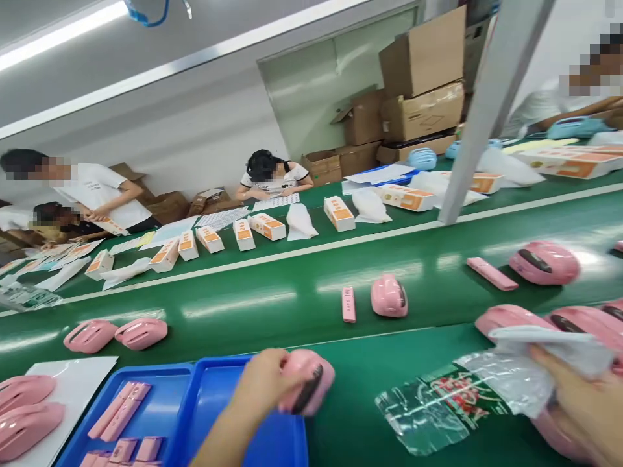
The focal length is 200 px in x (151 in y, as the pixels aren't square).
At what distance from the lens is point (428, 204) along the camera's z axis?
977mm

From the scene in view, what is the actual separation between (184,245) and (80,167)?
1093 millimetres

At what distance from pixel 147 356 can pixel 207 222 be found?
0.95m

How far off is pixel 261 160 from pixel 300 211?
20.68 inches

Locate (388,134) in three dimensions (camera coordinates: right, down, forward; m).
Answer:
(0.840, -1.483, 2.537)

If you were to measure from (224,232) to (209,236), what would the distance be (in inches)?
4.02

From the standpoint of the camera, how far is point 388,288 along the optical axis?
53.2 centimetres

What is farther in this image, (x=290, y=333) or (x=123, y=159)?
(x=123, y=159)

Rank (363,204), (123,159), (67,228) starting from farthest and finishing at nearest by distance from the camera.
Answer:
(123,159)
(67,228)
(363,204)

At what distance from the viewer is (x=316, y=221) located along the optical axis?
1026mm

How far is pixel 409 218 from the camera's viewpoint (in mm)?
948

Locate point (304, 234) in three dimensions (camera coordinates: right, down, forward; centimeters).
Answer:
(-3.8, 0.5, 91.6)

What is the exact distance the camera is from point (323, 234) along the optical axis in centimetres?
95.0

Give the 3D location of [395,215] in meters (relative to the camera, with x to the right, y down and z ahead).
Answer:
(0.346, -0.102, 0.961)

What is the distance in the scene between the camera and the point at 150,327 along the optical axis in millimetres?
537

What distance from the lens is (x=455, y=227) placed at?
0.92 meters

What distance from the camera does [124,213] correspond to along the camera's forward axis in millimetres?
1279

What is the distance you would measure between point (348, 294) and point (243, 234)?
1.863 ft

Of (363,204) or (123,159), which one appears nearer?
(363,204)

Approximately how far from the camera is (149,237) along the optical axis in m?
1.28

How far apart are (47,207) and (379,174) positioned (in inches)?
101.61

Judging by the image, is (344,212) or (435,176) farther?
(435,176)

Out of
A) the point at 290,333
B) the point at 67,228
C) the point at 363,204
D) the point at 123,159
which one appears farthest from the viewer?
the point at 123,159
